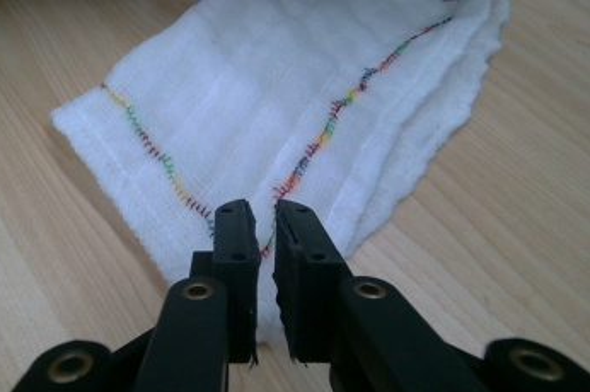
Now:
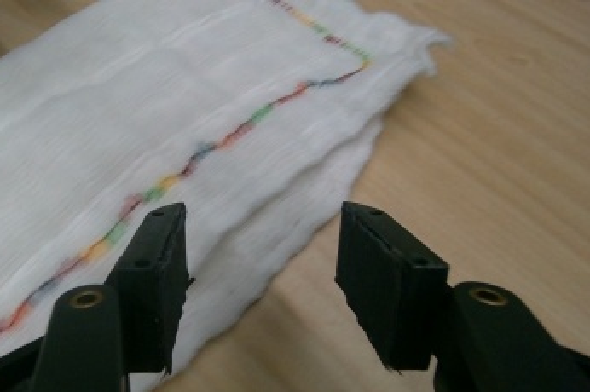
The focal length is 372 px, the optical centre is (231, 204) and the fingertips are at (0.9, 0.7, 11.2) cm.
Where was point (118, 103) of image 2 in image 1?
[312, 33]
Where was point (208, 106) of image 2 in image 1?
[366, 42]
